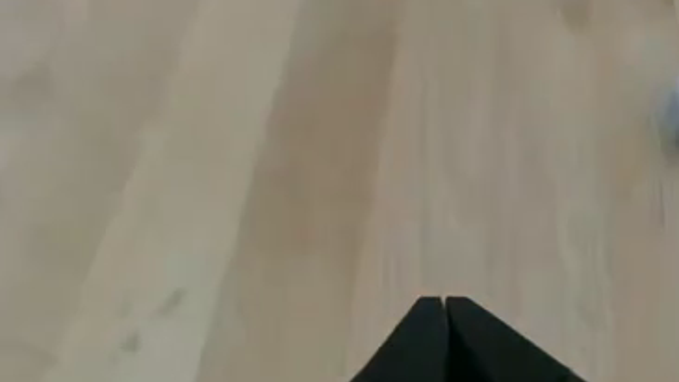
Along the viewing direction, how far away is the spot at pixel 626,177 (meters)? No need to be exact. 0.24 m
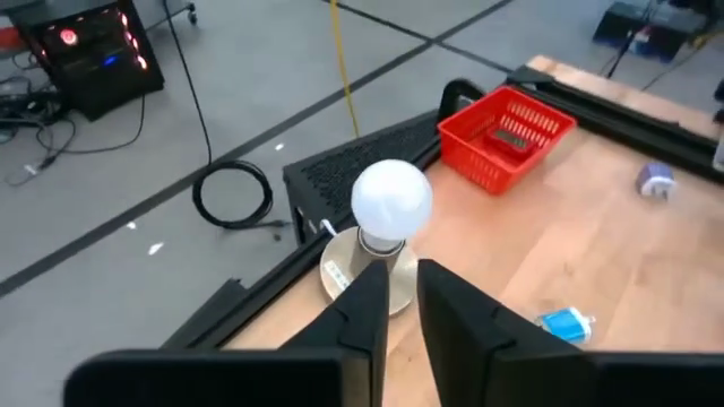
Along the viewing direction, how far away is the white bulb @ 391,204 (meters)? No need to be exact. 0.24 m
